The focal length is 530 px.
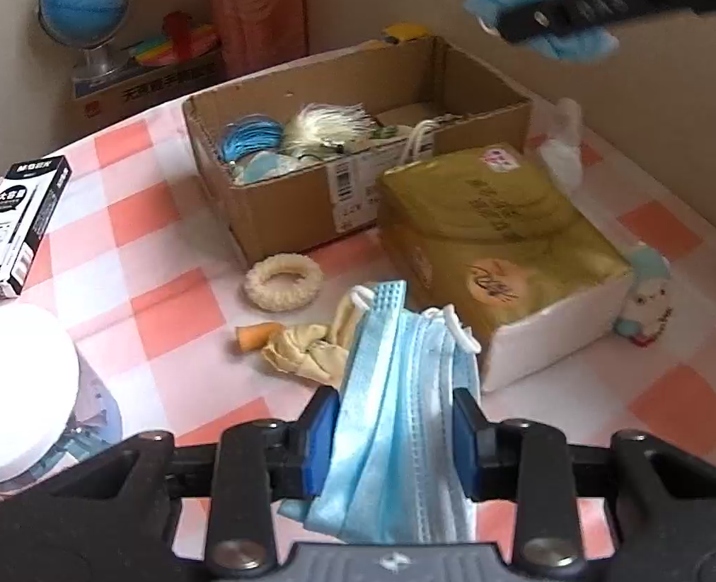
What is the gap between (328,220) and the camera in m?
0.342

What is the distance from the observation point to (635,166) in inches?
16.14

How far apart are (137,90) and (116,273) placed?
0.797 m

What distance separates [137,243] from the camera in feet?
1.224

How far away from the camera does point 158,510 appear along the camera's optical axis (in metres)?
0.073

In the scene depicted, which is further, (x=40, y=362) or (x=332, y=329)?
(x=332, y=329)

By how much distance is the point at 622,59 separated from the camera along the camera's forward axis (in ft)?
1.255

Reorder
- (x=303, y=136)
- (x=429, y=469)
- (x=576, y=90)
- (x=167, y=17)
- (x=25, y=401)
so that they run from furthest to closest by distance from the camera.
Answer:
1. (x=167, y=17)
2. (x=576, y=90)
3. (x=303, y=136)
4. (x=25, y=401)
5. (x=429, y=469)

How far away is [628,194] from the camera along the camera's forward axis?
1.254 feet

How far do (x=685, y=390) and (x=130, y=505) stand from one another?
0.303 metres

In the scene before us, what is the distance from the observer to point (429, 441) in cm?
13.6

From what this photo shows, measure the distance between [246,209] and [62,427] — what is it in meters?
0.162

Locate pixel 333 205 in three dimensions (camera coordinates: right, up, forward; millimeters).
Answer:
(-16, 54, 334)

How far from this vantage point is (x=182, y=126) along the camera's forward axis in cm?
46.8

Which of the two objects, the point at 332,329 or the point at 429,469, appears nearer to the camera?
the point at 429,469

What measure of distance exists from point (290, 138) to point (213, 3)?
2.290 feet

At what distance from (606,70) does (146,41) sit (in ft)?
3.436

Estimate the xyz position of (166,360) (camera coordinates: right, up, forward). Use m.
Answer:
(-0.117, -0.043, 0.305)

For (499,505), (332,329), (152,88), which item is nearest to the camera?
(499,505)

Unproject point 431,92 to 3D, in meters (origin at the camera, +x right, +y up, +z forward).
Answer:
(0.067, 0.185, 0.465)

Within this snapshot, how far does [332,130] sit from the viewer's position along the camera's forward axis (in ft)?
1.397

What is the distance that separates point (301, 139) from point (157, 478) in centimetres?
36.2

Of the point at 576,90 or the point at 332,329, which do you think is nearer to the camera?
the point at 332,329
